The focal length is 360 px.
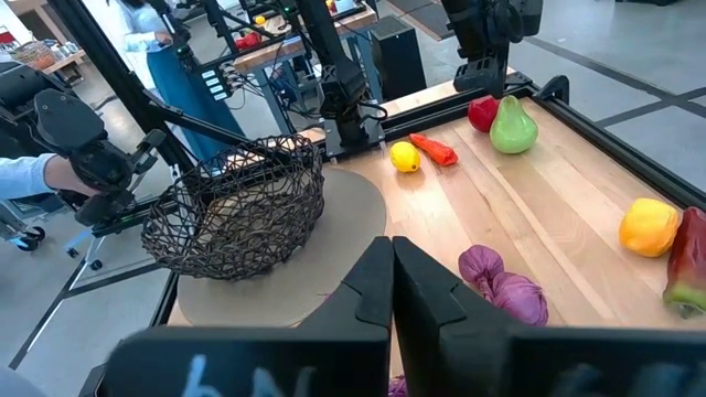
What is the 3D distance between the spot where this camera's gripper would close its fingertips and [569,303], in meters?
0.359

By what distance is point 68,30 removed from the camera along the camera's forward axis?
0.581 meters

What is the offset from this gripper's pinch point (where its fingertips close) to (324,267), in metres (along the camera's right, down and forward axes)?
(-0.054, 0.086, 0.418)

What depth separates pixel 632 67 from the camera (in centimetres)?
231.3

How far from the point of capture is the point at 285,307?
49.1 centimetres

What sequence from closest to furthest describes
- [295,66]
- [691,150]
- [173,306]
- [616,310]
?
[616,310]
[173,306]
[691,150]
[295,66]

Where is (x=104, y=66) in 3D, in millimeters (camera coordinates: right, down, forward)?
(-442, -231, 618)

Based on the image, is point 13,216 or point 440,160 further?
point 13,216

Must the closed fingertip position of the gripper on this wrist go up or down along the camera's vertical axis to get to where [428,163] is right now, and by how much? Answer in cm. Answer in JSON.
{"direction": "up", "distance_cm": 8.0}

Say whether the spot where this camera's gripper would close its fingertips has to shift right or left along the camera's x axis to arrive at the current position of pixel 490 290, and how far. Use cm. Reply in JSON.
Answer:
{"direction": "right", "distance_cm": 13.1}

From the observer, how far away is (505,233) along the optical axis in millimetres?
475

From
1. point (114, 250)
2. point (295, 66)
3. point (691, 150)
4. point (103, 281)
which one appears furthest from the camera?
point (295, 66)

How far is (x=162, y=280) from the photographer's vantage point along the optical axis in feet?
6.993

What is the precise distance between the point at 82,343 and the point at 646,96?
3492 millimetres

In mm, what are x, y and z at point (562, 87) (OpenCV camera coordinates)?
(400, -210, 673)

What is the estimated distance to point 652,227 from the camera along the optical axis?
369 mm

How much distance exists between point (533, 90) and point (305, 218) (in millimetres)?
526

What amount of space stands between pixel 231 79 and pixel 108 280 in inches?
61.05

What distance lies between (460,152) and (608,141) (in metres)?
0.223

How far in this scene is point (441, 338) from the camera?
0.194 ft

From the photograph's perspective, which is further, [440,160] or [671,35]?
[671,35]

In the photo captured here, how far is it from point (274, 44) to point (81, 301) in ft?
6.620

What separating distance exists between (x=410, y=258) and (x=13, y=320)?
10.706 ft

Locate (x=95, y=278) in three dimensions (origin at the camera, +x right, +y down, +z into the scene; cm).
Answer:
(-176.8, 55.7, 239.1)

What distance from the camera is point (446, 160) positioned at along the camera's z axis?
616 mm

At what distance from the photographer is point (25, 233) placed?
10.479ft

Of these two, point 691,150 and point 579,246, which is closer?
point 579,246
